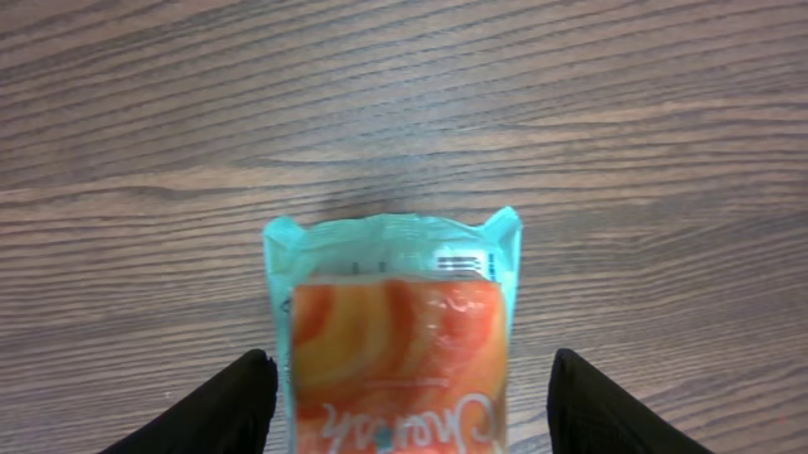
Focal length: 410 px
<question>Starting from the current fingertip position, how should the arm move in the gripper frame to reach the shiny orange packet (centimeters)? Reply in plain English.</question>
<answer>0.0 centimeters to the left, 0.7 centimeters up and 0.3 centimeters forward in the hand's frame.</answer>
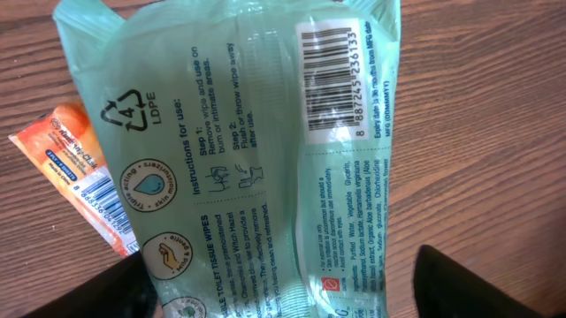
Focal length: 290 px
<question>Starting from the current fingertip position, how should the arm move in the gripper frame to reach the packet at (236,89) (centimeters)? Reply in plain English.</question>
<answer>1.0 centimeters to the left, 5.8 centimeters up and 0.4 centimeters back in the hand's frame.</answer>
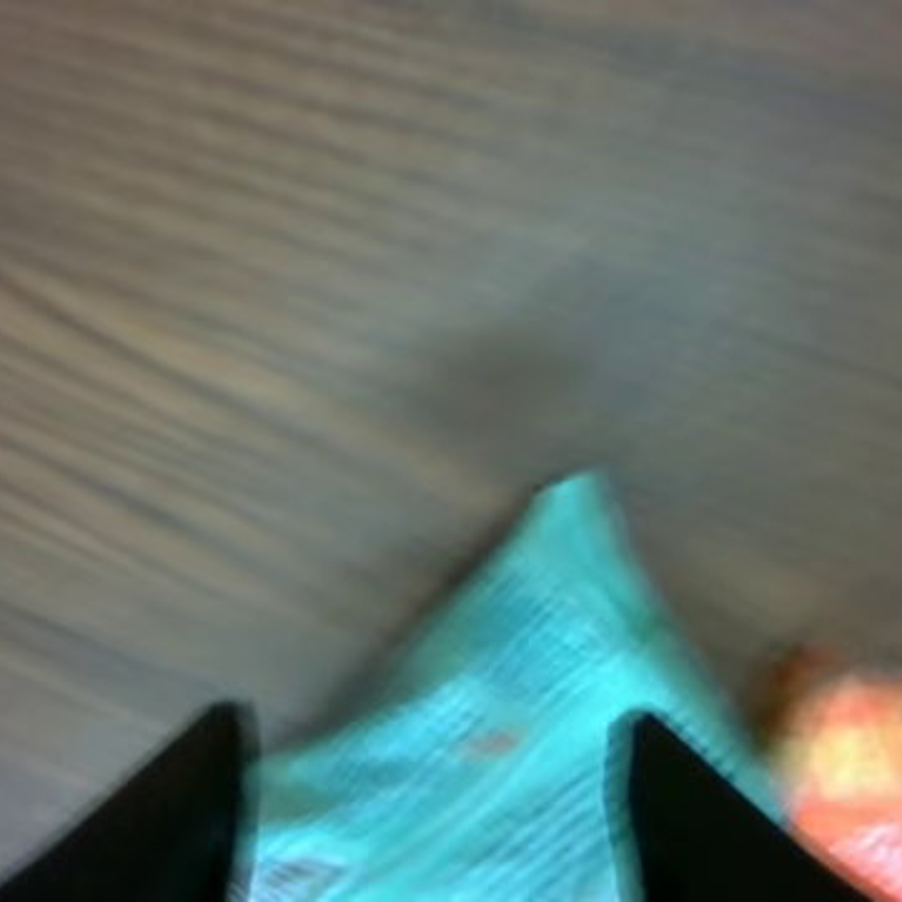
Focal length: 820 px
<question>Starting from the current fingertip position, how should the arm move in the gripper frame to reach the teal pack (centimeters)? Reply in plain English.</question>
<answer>0.0 centimeters to the right, 7.4 centimeters down and 5.8 centimeters forward in the hand's frame.</answer>
